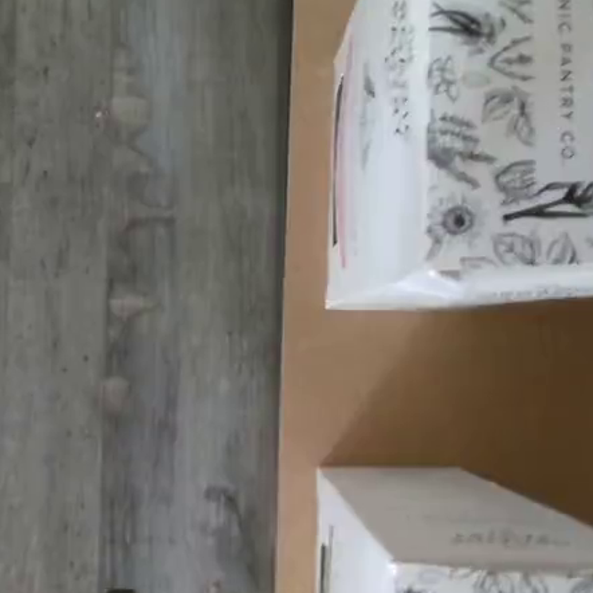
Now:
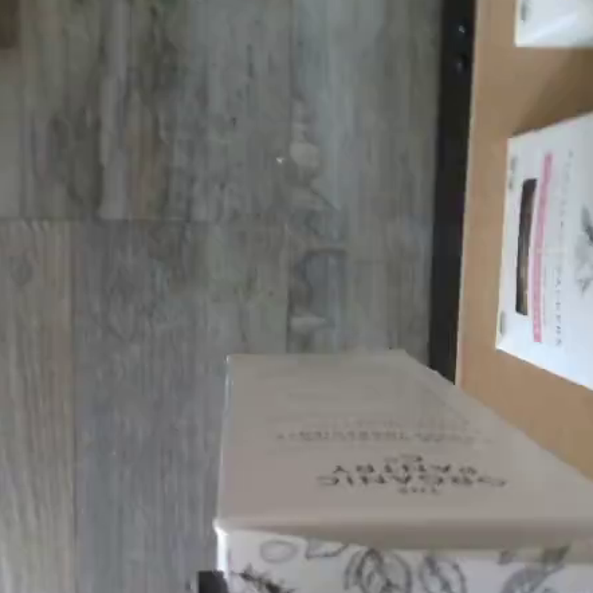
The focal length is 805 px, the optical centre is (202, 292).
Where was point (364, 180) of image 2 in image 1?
[196, 139]
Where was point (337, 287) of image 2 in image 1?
[166, 263]
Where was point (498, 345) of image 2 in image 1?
[327, 302]
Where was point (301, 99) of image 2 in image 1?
[122, 48]
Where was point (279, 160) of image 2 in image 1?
[98, 115]
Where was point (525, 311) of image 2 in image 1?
[337, 238]
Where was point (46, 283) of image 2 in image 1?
out of view
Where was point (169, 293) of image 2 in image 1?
out of view
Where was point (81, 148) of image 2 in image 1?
out of view
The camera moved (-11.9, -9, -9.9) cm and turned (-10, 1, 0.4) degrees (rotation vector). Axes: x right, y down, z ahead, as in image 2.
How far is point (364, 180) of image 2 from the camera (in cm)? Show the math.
Same point in image 1: (196, 139)
Lens distortion: small
Without the rotation = (196, 139) rotated by (10, -1, -0.4) degrees = (180, -13)
Shift in y = -13 - 180 = -193 px
Pixels from centre = -13 - 292 = -305 px
Depth = (focal length * move down - pixels from centre * move ahead) / shift = (805 * (-9) - (-305) * (-9.9)) / (-193) = (-7245 - 3019.5) / (-193) = -10264.5 / (-193) = 53.2 cm
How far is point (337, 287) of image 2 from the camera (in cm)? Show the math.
Same point in image 1: (166, 263)
Lens distortion: small
Without the rotation = (166, 263) rotated by (10, -1, -0.4) degrees = (150, 120)
Shift in x = 150 - 337 = -187 px
Pixels from centre = 150 - 202 = -52 px
Depth = (focal length * move right - pixels from centre * move ahead) / shift = (805 * (-11.9) - (-52) * (-9.9)) / (-187) = (-9579.5 - 514.8) / (-187) = -10094.3 / (-187) = 54.0 cm
